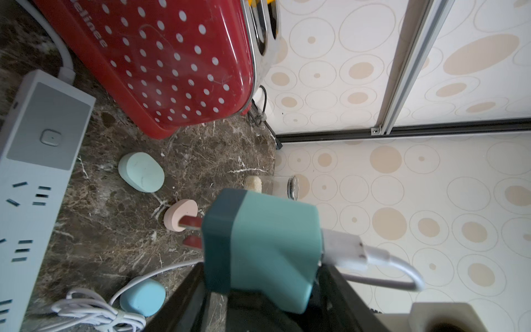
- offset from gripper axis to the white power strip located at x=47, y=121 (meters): 0.192 left, 0.046 up
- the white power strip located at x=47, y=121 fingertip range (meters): 0.222
